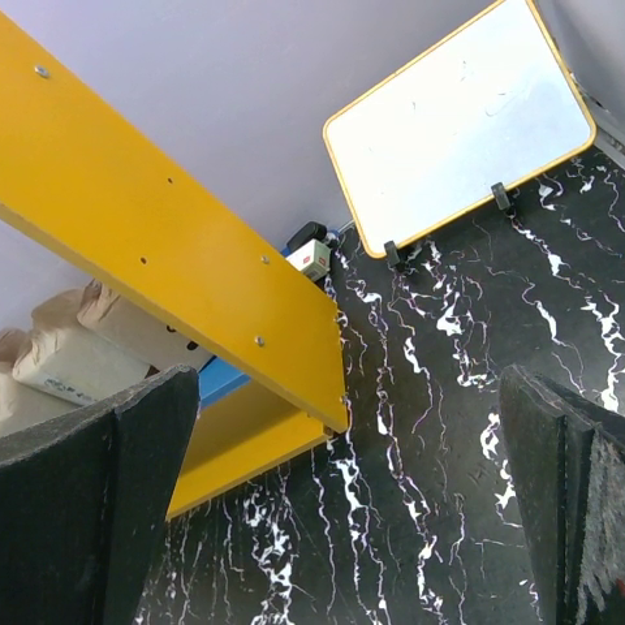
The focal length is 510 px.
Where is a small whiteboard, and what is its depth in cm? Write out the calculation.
Location: (485, 111)
Endpoints: (340, 182), (562, 64)
Span in the image = √((562 - 340)² + (182 - 64)²) = 251 px
Real span ≈ 29.4 cm
Distance = focal length · real span / span in the image = 510 · 29.4 / 251 = 59.7 cm
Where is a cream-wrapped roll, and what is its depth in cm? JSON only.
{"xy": [68, 361], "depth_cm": 49.0}
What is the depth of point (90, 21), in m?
0.594
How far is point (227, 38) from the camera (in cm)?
62.8
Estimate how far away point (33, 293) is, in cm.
81.7
